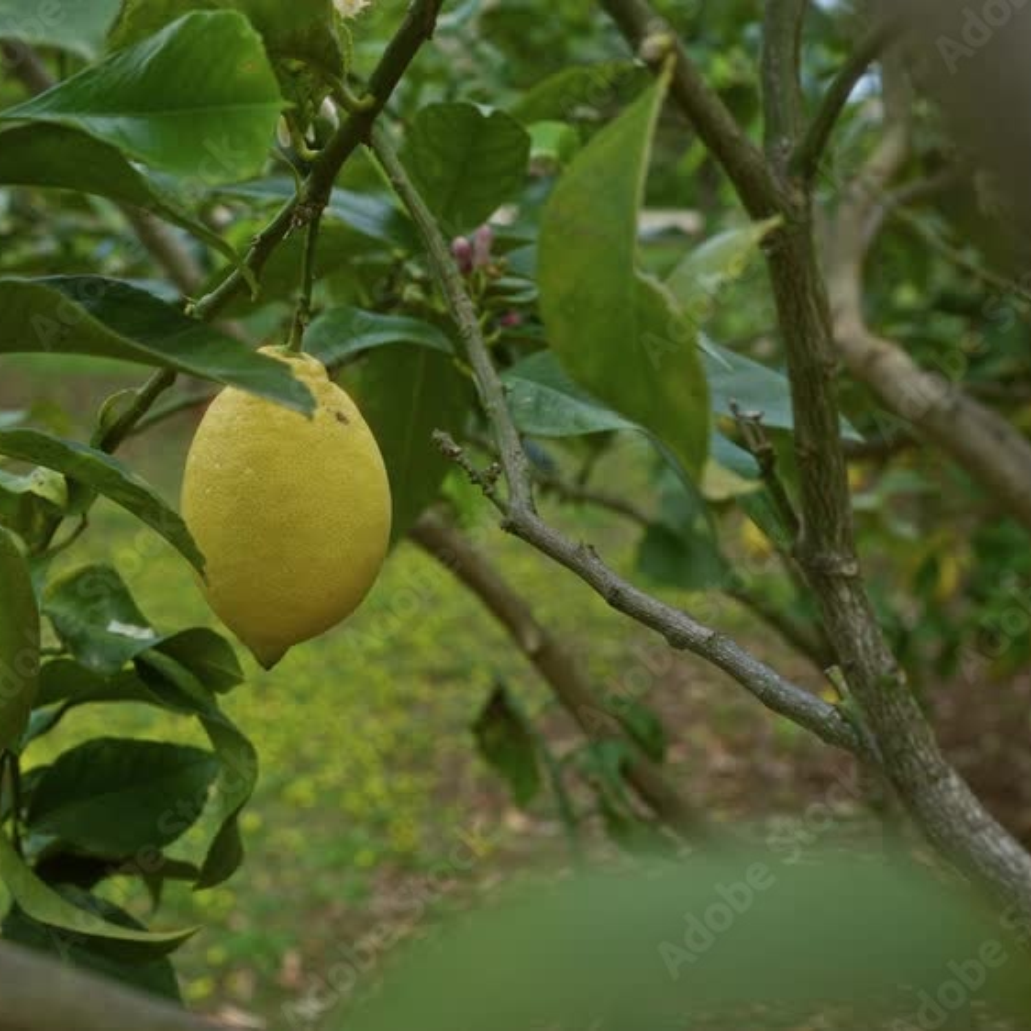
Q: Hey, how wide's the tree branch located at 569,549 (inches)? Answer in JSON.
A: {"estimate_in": 0.3}
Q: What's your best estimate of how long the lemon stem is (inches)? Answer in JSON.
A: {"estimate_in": 1.7}
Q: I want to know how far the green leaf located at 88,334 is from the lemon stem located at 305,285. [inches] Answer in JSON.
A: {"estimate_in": 5.1}
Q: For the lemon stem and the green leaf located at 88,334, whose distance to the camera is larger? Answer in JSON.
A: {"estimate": "lemon stem"}
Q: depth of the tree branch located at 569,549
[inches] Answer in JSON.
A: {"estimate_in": 25.7}
